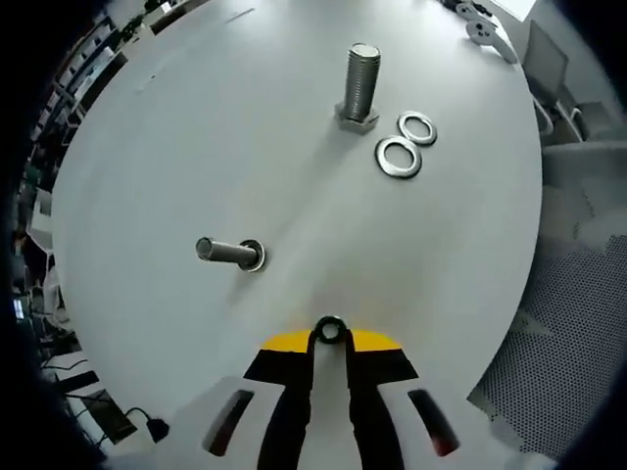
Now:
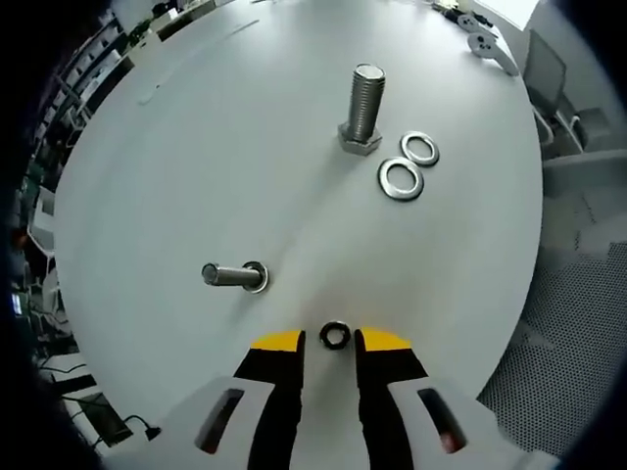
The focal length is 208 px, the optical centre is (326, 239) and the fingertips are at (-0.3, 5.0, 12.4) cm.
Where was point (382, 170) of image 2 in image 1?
[380, 149]
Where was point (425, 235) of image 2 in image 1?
[423, 213]
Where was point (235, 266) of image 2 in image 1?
[231, 243]
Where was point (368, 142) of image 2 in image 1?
[365, 121]
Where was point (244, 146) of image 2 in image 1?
[243, 129]
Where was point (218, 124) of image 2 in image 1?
[217, 110]
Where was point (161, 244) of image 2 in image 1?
[160, 228]
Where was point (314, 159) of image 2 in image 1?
[312, 138]
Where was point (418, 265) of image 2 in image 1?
[416, 243]
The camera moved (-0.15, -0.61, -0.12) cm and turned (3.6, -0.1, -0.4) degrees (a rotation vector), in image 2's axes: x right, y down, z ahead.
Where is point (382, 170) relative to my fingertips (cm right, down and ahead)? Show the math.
In image 1: (380, 149)
Lens distortion: small
Without the rotation = (380, 149) rotated by (-3.6, 0.1, 0.4) degrees = (380, 164)
Disparity in y = 164 - 170 = -6 px, too small to triangulate
Depth ~ 14.1 cm
Right of the camera ~ 4.1 cm
Down from the camera ~ -4.9 cm
From the fingertips = (right, down, depth) - fingertips = (4.1, -4.9, 14.1) - (-0.3, 5.0, 12.4) = (4.4, -9.9, 1.7) cm
Between the fingers? no
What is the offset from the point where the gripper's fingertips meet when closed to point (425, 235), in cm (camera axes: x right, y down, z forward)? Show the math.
In image 1: (423, 213)
Lens distortion: small
Without the rotation = (423, 213) rotated by (-3.6, 0.1, 0.4) degrees = (423, 227)
Disparity in y = 227 - 235 = -8 px, too small to triangulate
Depth ~ 13.3 cm
Right of the camera ~ 6.9 cm
Down from the camera ~ -0.2 cm
From the fingertips = (right, down, depth) - fingertips = (6.9, -0.2, 13.3) - (-0.3, 5.0, 12.4) = (7.2, -5.2, 0.9) cm
Between the fingers? no
